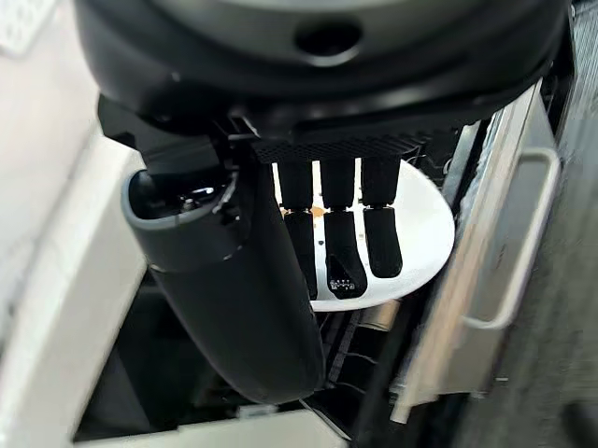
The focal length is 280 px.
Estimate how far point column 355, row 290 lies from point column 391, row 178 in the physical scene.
5.5 cm
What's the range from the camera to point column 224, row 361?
8.7 cm
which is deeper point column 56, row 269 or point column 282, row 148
Point column 56, row 269
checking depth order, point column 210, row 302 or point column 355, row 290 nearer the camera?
Point column 210, row 302
